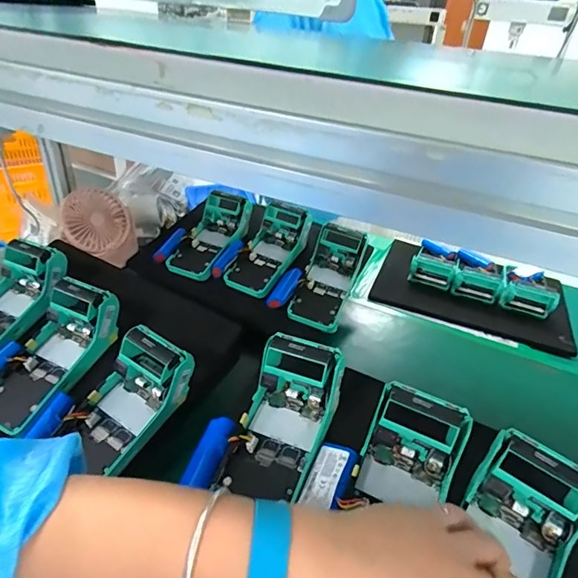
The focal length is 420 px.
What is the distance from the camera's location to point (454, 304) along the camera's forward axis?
78.5 cm

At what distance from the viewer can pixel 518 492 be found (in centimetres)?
33.0

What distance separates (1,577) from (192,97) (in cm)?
23.3

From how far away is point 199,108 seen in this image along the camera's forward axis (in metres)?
0.203

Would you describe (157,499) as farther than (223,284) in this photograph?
No

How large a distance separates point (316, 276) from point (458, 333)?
25.6 centimetres

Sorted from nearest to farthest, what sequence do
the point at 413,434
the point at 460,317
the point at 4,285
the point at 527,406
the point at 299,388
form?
the point at 413,434 < the point at 299,388 < the point at 4,285 < the point at 527,406 < the point at 460,317

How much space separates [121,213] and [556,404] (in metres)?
0.765

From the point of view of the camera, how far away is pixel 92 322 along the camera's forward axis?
0.474 m

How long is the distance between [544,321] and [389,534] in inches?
24.36

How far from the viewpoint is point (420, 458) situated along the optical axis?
36.6 cm

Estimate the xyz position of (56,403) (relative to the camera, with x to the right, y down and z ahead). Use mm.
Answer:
(-232, 115, 420)

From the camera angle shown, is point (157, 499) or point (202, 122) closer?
point (202, 122)

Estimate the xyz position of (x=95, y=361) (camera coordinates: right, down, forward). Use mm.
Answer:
(-221, 83, 480)

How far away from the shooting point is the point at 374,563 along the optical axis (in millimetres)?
242

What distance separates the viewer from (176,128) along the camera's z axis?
0.213 meters

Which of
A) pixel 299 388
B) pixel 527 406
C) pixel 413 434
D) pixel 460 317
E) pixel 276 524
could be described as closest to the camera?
pixel 276 524

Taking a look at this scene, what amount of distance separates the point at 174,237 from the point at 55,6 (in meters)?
0.327

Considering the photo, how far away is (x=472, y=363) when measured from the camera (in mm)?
670

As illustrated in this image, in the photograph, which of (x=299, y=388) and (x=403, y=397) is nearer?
(x=403, y=397)

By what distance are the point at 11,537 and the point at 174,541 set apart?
0.082 metres

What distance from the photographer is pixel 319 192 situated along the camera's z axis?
0.206m

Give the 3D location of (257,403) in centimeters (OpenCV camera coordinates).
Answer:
(-3.1, 11.4, 41.7)
